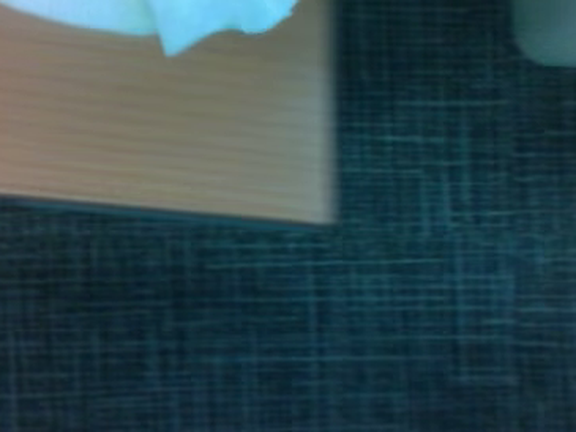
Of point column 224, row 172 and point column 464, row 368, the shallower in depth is point column 224, row 172.
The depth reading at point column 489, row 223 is 0.68 m.
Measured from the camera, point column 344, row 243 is 0.69 m away.
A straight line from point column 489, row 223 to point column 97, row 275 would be 0.29 m long.
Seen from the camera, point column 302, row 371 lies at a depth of 0.69 m.
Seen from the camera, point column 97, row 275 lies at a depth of 0.69 m.
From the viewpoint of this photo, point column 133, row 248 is 0.69 m away.
